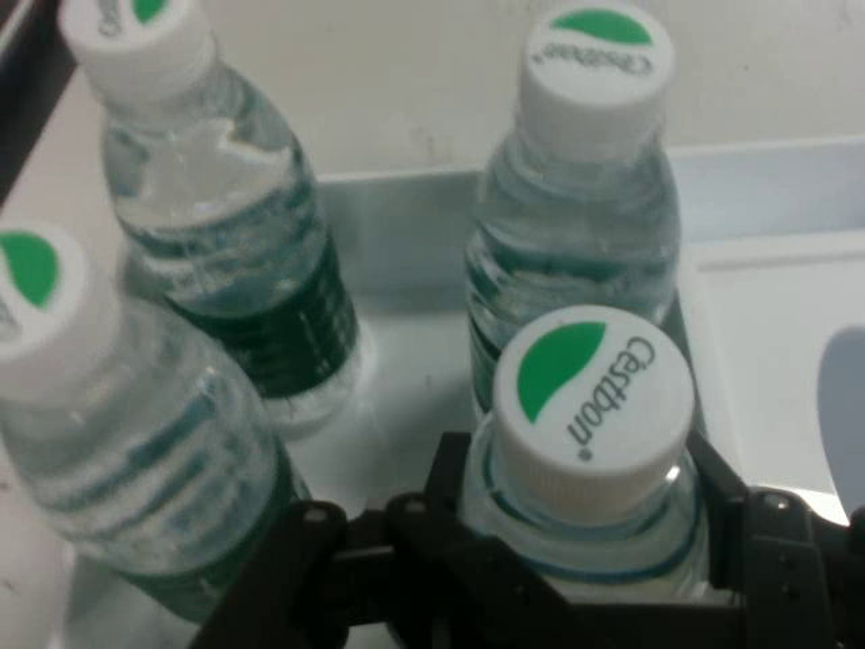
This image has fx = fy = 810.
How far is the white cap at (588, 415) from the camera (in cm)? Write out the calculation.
Real span ≈ 3.7 cm
Opposite edges: (565, 519), (613, 309)
Apparent span = sqrt((613 - 565)^2 + (519 - 309)^2) = 215 px
Distance from the camera = focal length * real span / apparent span = 810 * 3.7 / 215 = 13.9 cm
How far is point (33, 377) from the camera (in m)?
0.152
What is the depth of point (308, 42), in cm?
45.3
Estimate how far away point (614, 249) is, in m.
0.202
